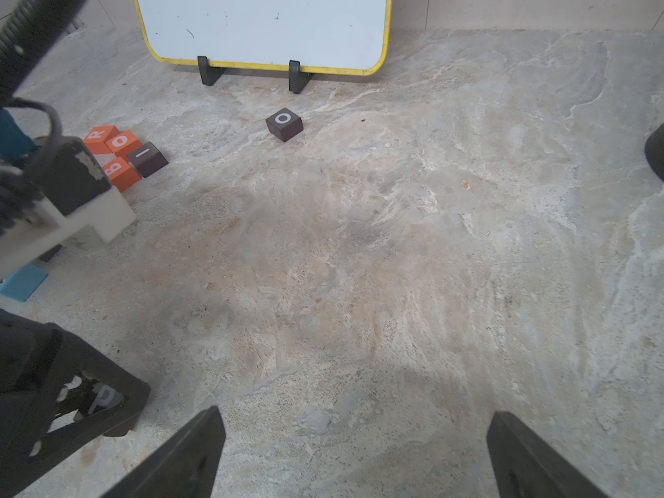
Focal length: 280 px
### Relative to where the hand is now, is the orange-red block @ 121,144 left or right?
Left.

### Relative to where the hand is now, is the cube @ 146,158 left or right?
Left.

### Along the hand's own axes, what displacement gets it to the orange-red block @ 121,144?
Left: 0.277 m, up: 0.059 m, forward: 0.287 m.

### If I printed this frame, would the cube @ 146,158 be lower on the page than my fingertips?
No.

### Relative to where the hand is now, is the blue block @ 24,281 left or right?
Left.

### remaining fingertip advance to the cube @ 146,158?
0.262 m.

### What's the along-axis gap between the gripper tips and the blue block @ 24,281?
0.148 m.

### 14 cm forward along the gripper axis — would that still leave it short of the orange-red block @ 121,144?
Yes.

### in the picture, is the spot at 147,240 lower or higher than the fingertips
Higher.

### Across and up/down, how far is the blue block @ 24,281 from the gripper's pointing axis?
Left: 0.292 m, down: 0.033 m.

